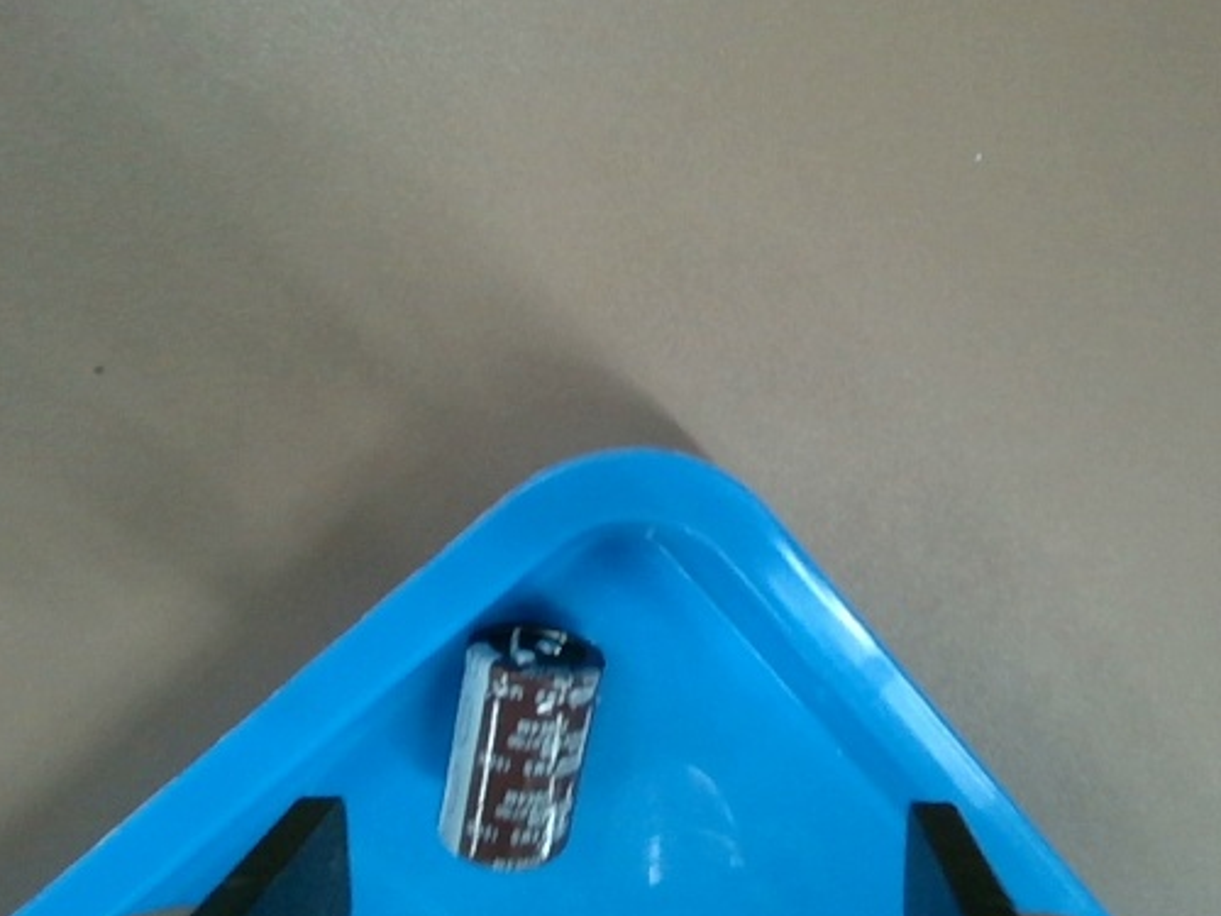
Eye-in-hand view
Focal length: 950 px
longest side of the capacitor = 51 mm
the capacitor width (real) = 28 mm
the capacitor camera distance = 192 mm
